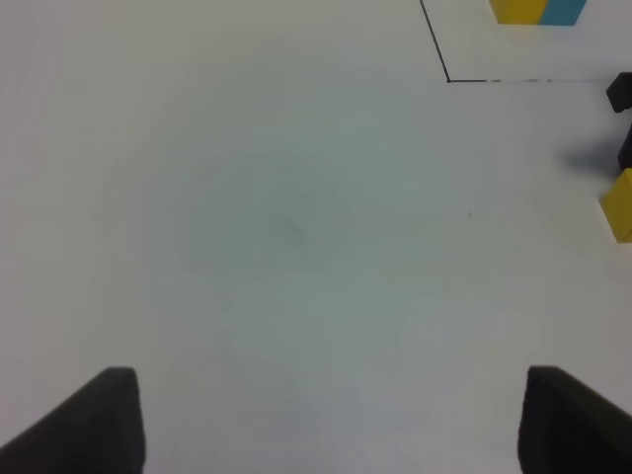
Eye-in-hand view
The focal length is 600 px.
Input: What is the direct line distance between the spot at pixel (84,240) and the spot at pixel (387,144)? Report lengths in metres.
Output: 0.235 m.
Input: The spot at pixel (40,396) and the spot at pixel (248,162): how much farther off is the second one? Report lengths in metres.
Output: 0.111 m.
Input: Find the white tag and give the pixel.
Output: No white tag in view.
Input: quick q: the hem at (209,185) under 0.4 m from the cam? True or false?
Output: No hem in view.
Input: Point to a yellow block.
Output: (619,206)
